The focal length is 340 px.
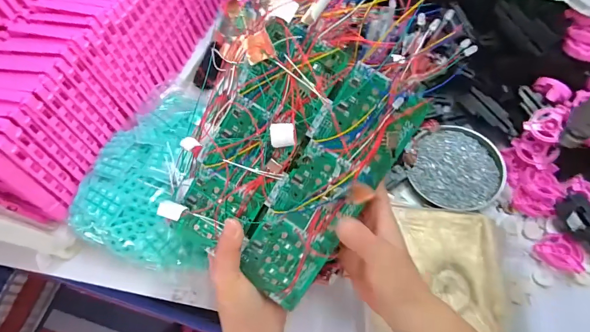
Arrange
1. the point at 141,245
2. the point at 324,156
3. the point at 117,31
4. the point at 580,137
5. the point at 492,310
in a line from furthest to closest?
the point at 117,31 > the point at 141,245 > the point at 492,310 > the point at 580,137 > the point at 324,156

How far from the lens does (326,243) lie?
0.974 feet

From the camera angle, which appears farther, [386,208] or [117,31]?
[117,31]

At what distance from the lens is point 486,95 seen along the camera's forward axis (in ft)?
1.716

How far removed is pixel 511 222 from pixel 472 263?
100 millimetres

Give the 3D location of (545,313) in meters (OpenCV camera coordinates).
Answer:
(0.318, 0.187, 0.431)

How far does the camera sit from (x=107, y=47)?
49.3 centimetres

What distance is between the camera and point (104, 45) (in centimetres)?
48.7

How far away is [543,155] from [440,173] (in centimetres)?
14.0

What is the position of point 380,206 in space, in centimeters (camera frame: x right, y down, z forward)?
(8.3, 3.9, 33.0)

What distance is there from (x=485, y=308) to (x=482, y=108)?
0.294 metres

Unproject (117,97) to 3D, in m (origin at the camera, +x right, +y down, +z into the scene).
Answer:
(-0.279, -0.107, 0.533)

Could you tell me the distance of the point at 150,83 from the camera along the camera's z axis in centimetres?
58.0

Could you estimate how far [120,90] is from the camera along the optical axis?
1.745ft

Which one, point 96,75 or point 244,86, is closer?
point 244,86

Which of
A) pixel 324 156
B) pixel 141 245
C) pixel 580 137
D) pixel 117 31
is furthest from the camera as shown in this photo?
pixel 117 31

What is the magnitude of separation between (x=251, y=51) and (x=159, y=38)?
371 mm

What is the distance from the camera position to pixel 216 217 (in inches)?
12.40

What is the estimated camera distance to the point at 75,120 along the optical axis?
1.584 feet

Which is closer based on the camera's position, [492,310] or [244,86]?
[244,86]

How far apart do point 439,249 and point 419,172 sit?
0.118 metres

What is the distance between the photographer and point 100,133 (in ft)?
1.716

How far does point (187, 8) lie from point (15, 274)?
995mm
